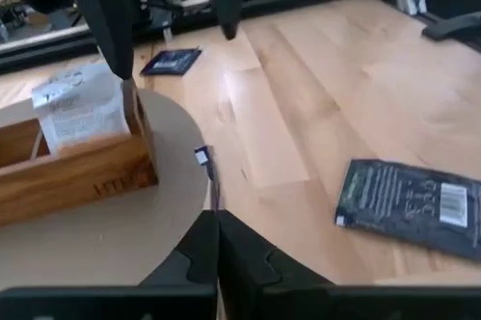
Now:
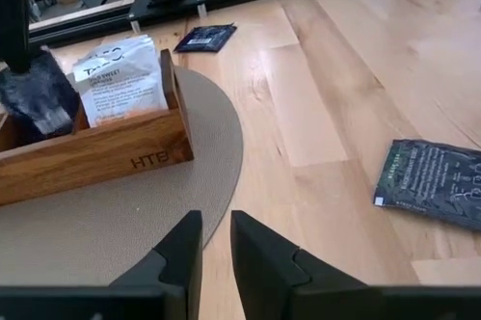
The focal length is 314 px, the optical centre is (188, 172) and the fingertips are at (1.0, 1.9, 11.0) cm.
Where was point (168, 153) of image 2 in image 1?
[131, 178]
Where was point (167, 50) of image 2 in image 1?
[130, 75]
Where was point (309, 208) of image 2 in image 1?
[275, 230]
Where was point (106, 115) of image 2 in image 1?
[67, 141]
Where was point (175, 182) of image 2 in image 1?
[140, 208]
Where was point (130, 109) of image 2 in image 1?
[92, 134]
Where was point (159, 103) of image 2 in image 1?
[121, 128]
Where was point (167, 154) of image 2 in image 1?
[130, 179]
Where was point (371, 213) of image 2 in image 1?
[333, 233]
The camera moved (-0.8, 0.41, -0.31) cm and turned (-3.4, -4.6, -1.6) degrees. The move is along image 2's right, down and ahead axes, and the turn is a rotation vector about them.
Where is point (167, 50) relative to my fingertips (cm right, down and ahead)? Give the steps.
Match in image 1: (130, 75)
Lens distortion: small
Without the rotation = (130, 75) rotated by (3.4, 4.6, 1.6) degrees = (158, 54)
Disparity in x = 158 - 167 = -9 px, too small to triangulate
Estimated depth ~ 25.9 cm
Right of the camera = (x - centre x) * depth / focal length = (167 - 188) * 25.9 / 314 = -1.7 cm
Down from the camera = (y - centre y) * depth / focal length = (50 - 172) * 25.9 / 314 = -10.1 cm
From the fingertips = (right, down, depth) - fingertips = (-1.7, -10.1, 25.9) - (1.0, 1.9, 11.0) = (-2.7, -12.0, 14.9) cm
If I closed now, would that point be between the fingertips? no
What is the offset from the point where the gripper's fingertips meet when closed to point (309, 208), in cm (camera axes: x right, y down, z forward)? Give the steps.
Match in image 1: (275, 230)
Lens distortion: small, but the point shifts too little to triangulate reliably
Estimated depth ~ 19.9 cm
Right of the camera = (x - centre x) * depth / focal length = (309 - 188) * 19.9 / 314 = 7.7 cm
Down from the camera = (y - centre y) * depth / focal length = (208 - 172) * 19.9 / 314 = 2.3 cm
From the fingertips = (right, down, depth) - fingertips = (7.7, 2.3, 19.9) - (1.0, 1.9, 11.0) = (6.7, 0.4, 8.9) cm
If I closed now, would that point be between the fingertips? no
